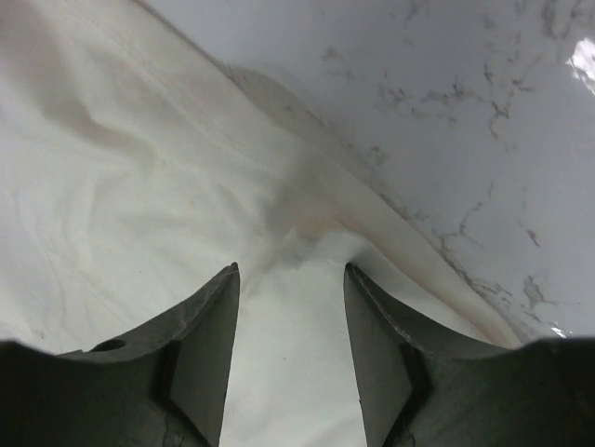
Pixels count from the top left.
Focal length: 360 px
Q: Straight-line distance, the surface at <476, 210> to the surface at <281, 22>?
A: 8.6 cm
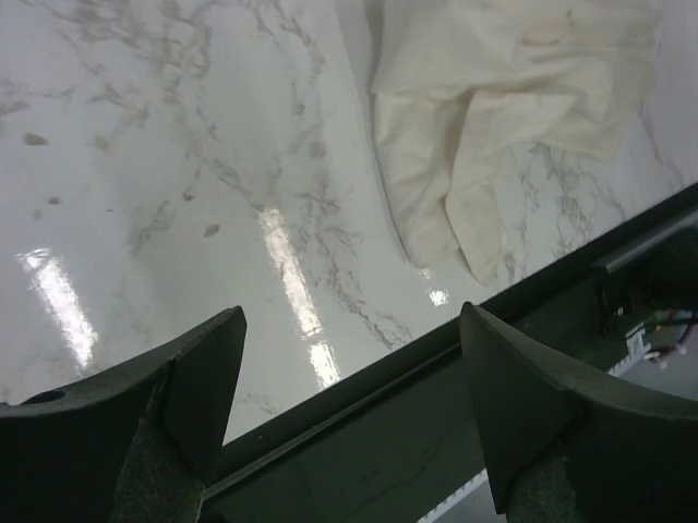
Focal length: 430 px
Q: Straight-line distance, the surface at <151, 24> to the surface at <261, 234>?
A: 14.2 cm
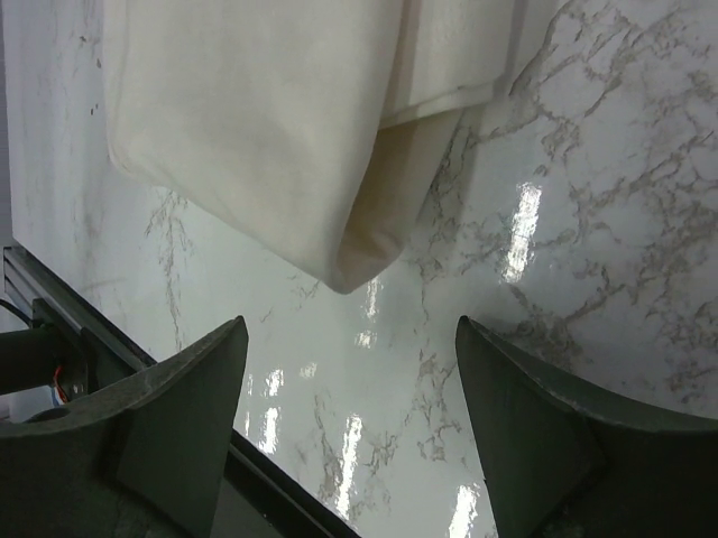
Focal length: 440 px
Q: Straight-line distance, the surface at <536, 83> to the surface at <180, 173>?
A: 14.3 cm
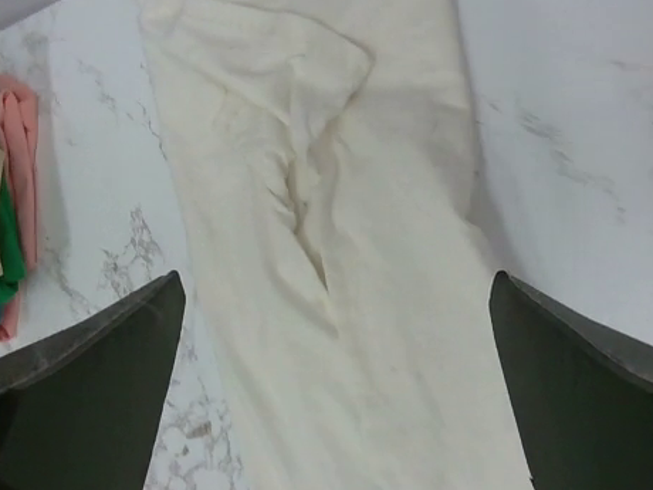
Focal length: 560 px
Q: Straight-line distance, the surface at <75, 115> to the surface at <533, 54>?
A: 40.0 cm
